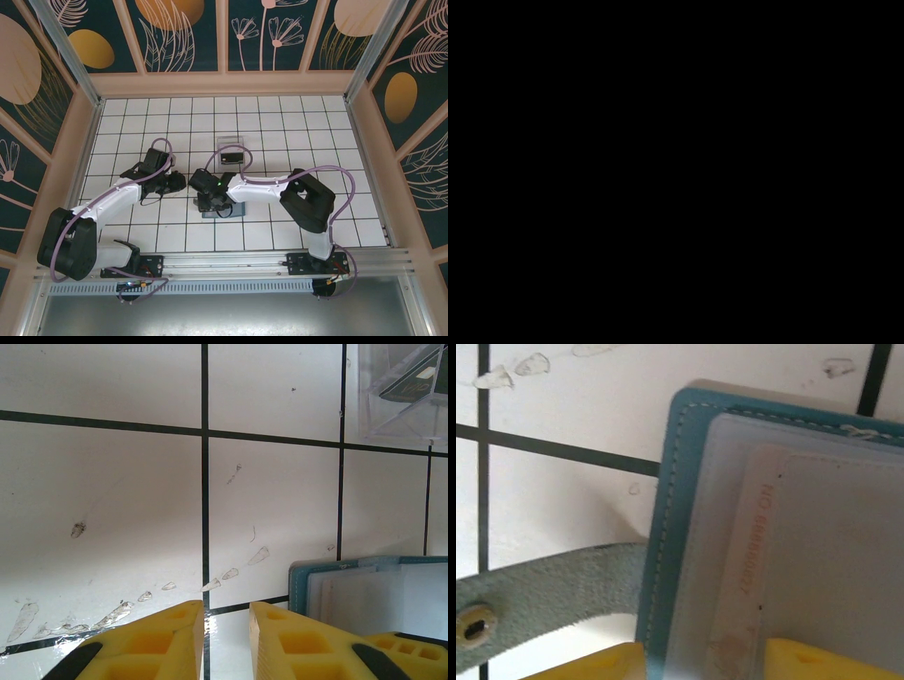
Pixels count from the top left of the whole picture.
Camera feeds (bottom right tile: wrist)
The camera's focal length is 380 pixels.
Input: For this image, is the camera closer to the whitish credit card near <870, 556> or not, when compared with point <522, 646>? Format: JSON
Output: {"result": true}
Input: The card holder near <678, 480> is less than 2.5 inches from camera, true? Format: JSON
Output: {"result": false}
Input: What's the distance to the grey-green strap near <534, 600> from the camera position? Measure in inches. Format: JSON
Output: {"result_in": 3.4}
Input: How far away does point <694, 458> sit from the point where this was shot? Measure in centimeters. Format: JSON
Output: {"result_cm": 9.1}
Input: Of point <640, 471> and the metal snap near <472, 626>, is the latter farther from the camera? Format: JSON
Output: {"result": false}
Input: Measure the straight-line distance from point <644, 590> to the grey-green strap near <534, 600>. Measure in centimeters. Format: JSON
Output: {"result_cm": 2.8}
